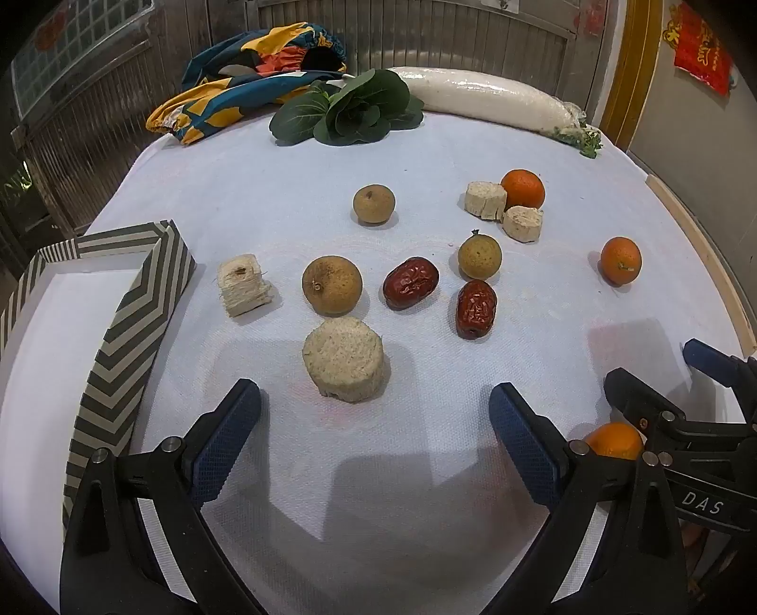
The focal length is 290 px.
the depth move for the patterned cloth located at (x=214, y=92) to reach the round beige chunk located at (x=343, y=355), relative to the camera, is closer
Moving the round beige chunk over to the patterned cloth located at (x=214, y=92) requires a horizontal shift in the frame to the left.
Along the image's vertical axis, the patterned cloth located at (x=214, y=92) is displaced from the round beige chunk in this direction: up.
